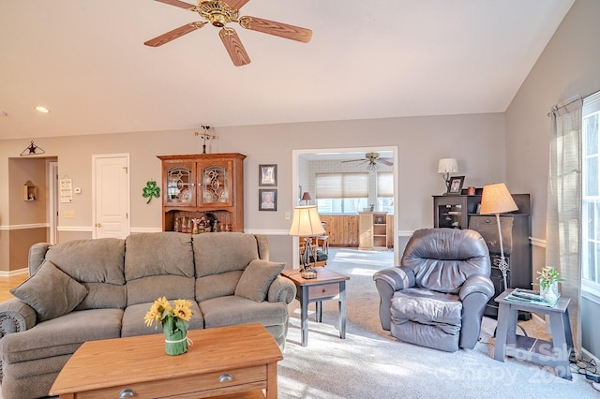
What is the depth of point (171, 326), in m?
1.949
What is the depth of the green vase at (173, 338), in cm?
194.0
